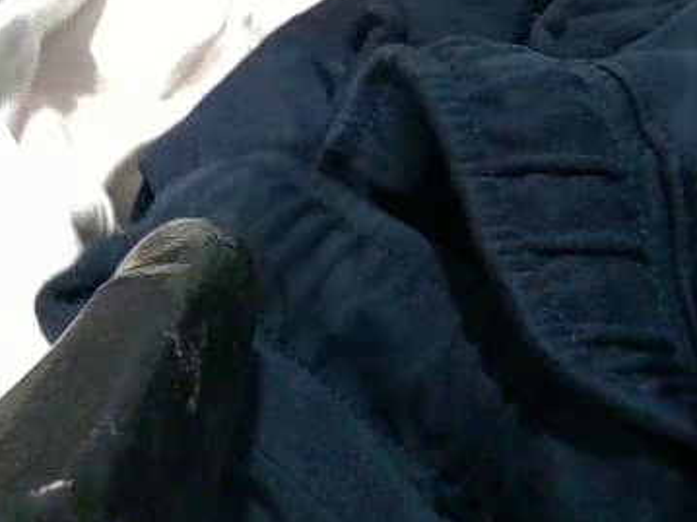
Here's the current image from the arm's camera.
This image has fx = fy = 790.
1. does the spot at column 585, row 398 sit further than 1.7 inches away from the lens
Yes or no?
Yes.
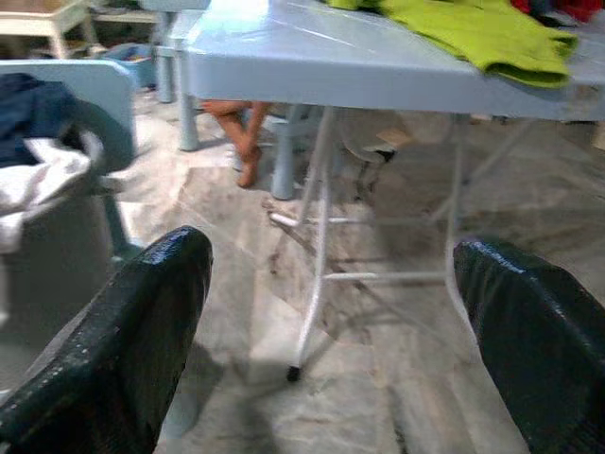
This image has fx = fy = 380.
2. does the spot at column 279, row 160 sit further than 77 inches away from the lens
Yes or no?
No.
